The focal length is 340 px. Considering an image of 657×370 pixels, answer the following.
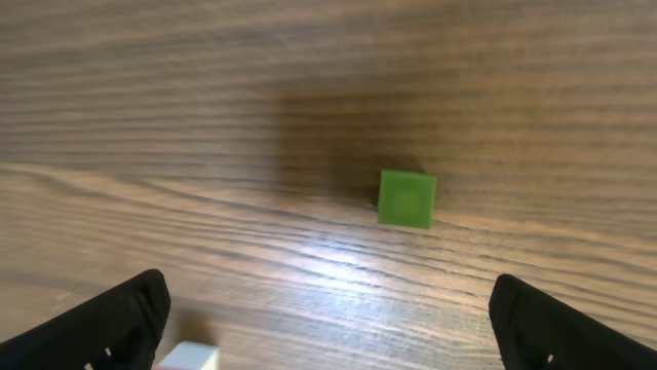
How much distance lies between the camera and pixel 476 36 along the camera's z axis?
0.586 feet

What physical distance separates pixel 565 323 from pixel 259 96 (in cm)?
17.6

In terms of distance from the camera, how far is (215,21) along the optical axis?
0.646 ft

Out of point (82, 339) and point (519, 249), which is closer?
point (82, 339)

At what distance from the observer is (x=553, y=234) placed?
18.2 cm

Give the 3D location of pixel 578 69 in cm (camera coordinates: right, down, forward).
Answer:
(13.1, -6.2, 17.3)

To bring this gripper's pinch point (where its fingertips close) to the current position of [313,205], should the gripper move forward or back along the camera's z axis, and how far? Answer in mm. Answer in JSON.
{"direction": "forward", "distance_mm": 98}

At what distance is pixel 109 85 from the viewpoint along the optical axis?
0.688ft

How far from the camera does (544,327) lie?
0.245ft

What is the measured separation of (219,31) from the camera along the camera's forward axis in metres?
0.197

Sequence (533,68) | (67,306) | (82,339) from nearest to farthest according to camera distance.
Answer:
(82,339), (533,68), (67,306)

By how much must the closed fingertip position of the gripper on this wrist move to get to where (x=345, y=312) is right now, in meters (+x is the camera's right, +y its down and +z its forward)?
(0.011, 0.044, 0.101)

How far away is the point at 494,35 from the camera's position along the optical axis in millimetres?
177

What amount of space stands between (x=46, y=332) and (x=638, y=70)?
253mm

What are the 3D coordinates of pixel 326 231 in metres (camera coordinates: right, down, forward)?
(0.000, 0.025, 0.197)

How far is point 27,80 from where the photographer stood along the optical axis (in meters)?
0.217

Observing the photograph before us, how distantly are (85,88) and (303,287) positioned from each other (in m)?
0.186

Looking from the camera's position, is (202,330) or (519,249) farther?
(202,330)

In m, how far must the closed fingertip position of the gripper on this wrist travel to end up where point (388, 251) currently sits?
0.100

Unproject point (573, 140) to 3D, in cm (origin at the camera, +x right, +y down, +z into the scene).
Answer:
(13.0, -2.6, 17.6)

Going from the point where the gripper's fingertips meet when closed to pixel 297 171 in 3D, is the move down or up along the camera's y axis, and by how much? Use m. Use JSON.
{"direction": "up", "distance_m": 0.041}

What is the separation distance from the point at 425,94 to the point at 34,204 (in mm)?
261

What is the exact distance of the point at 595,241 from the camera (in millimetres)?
179

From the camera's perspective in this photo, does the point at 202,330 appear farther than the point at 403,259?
Yes

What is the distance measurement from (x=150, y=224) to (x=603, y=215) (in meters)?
0.262

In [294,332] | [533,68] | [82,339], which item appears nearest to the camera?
[82,339]

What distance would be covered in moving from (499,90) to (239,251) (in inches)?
6.84
